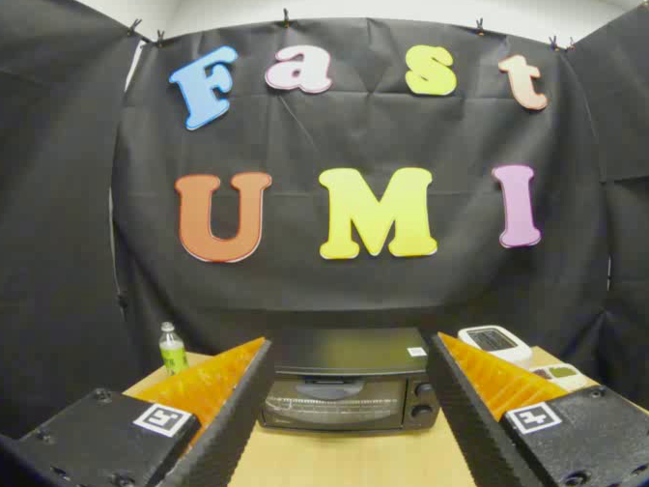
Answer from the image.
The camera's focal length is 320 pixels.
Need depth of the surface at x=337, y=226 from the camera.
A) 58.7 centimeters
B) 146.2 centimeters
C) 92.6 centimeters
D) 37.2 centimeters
C) 92.6 centimeters
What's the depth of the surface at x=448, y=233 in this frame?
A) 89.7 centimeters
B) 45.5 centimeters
A) 89.7 centimeters
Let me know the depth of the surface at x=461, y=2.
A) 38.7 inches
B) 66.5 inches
A) 38.7 inches
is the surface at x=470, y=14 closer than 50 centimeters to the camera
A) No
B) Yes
A) No
